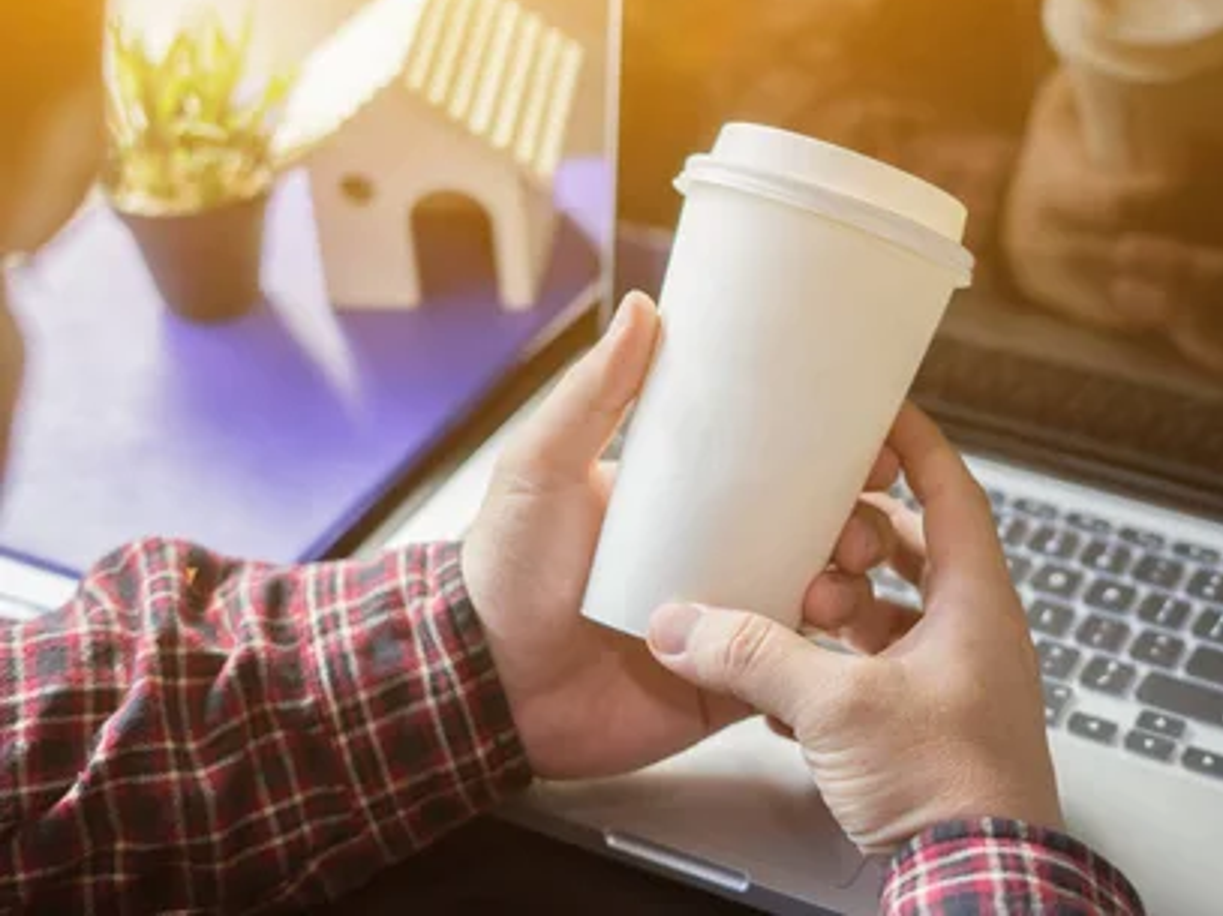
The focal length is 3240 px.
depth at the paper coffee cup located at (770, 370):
36.7 inches.
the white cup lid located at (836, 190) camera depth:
36.1 inches.
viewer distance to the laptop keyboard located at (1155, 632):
44.0 inches.
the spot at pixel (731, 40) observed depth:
46.8 inches.
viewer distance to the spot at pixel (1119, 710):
42.9 inches.
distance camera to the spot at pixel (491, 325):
52.2 inches.
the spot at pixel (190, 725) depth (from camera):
40.4 inches.
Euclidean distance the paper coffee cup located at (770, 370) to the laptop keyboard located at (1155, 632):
9.5 inches.
